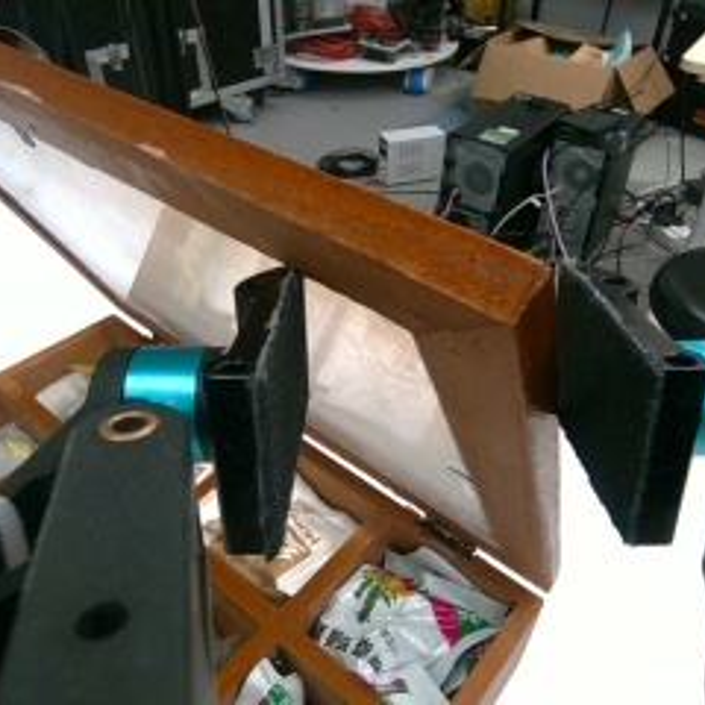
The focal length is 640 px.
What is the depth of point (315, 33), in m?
2.62
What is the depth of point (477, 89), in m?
2.50
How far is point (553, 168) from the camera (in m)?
1.60
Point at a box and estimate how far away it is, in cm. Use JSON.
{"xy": [541, 60], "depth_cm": 224.6}
